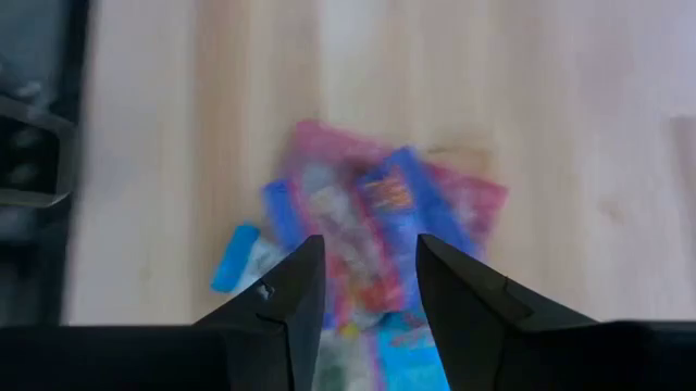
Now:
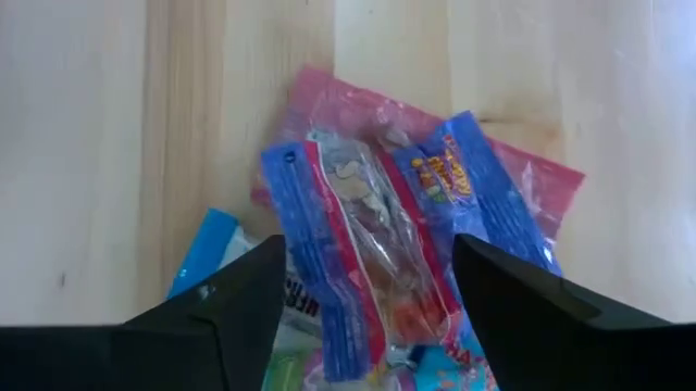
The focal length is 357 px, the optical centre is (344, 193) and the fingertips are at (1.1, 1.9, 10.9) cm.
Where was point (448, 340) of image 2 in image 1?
[395, 308]
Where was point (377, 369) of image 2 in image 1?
[348, 328]
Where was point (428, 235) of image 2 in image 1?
[380, 236]
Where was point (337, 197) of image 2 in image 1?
[311, 214]
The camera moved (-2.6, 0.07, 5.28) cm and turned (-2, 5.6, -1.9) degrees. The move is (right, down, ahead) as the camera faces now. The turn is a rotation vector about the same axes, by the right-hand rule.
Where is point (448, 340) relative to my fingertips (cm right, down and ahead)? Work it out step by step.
Match in image 1: (395, 308)
Lens distortion: small
Without the rotation = (395, 308) rotated by (2, -5.6, 1.9) degrees = (356, 294)
Parallax in x = 356 − 448 = -92 px
Pixels from centre = 356 − 344 = 12 px
Depth = (focal length × move right − pixels from centre × move ahead) ÷ parallax = (357 × (-2.6) − 12 × 5.28) ÷ (-92) = (-928.2 − 63.36) ÷ (-92) = -991.56 ÷ (-92) = 10.8 cm
Right of the camera = (x − centre x) × depth ÷ focal length = (448 − 344) × 10.8 ÷ 357 = 3.1 cm
Down from the camera = (y − centre y) × depth ÷ focal length = (340 − 193) × 10.8 ÷ 357 = 4.4 cm
From the fingertips = (right, down, depth) − fingertips = (3.1, 4.4, 10.8) − (1.1, 1.9, 10.9) = (2.0, 2.5, -0.1) cm
Between the fingers? no
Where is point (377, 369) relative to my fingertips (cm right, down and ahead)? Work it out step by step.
Match in image 1: (348, 328)
Lens distortion: small
Without the rotation = (348, 328) rotated by (2, -5.6, 1.9) degrees = (309, 314)
Parallax in x = 309 − 377 = -68 px
Pixels from centre = 309 − 344 = -35 px
Depth = (focal length × move right − pixels from centre × move ahead) ÷ parallax = (357 × (-2.6) − (-35) × 5.28) ÷ (-68) = (-928.2 − (-184.8)) ÷ (-68) = -743.4 ÷ (-68) = 10.9 cm
Right of the camera = (x − centre x) × depth ÷ focal length = (377 − 344) × 10.9 ÷ 357 = 1.0 cm
Down from the camera = (y − centre y) × depth ÷ focal length = (369 − 193) × 10.9 ÷ 357 = 5.4 cm
From the fingertips = (right, down, depth) − fingertips = (1.0, 5.4, 10.9) − (1.1, 1.9, 10.9) = (-0.1, 3.5, 0.0) cm
Between the fingers? no
